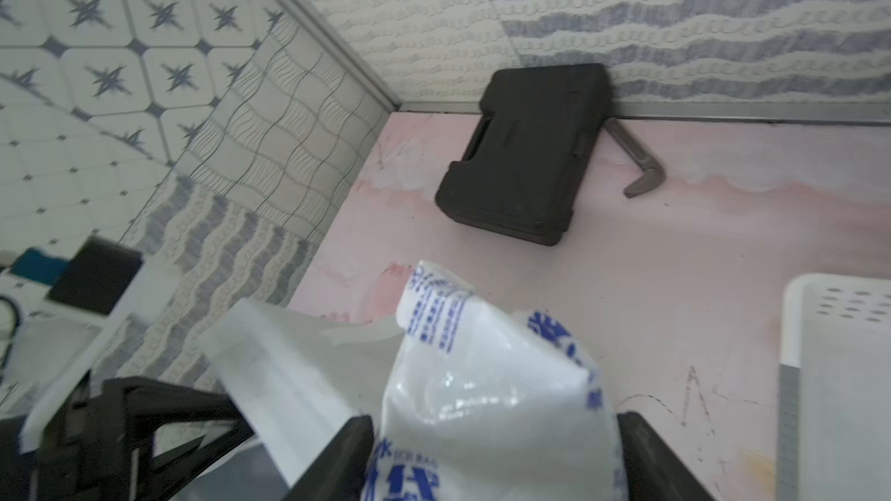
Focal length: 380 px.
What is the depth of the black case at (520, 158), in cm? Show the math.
True size ≈ 23.3 cm
Edge pixels: (494, 231), (555, 67)
Size in the image = sqrt((555 - 494)^2 + (231 - 67)^2) = 175 px
Depth = focal length * true size / size in the image = 380 * 23.3 / 175 = 50.6 cm
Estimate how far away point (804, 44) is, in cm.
36.8
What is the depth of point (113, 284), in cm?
19.7
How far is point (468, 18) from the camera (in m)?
0.54
